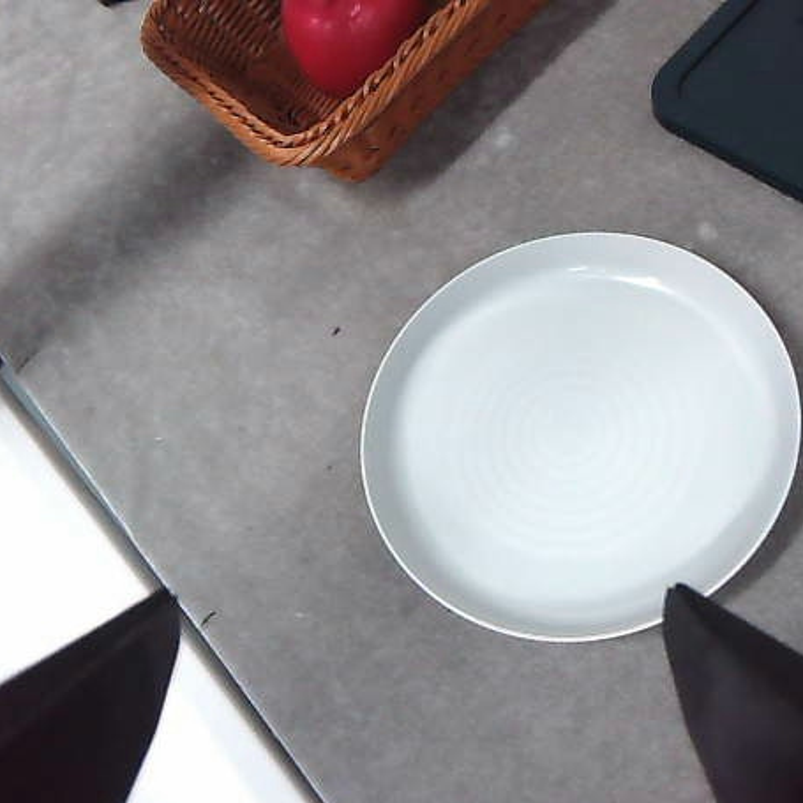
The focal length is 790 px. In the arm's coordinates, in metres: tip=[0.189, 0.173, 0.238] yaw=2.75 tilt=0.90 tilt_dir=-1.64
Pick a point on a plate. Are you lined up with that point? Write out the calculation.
Plate: pixel (581, 424)
Spot straight below the gripper: (630, 742)
Gap right in the image ≈ -0.006 m
Gap up in the image ≈ 0.130 m
Image right, in the arm's axes = (cos(yaw), sin(yaw)) = (cos(2.75), sin(2.75)) = (-0.924, 0.382)
Image up, in the arm's axes = (-sin(yaw), cos(yaw)) = (-0.382, -0.924)
Move = gap right · image right + gap up · image up = -0.006 · (-0.924, 0.382) + 0.130 · (-0.382, -0.924) = (-0.044, -0.122) m
Goal = tip + move = (0.189, 0.173) + (-0.044, -0.122) = (0.145, 0.051) m
Distance to move = √((-0.044)² + (-0.122)²) = 0.130 m
Lined up (within 0.02 m)? 0.130 ≥ 0.02, so no
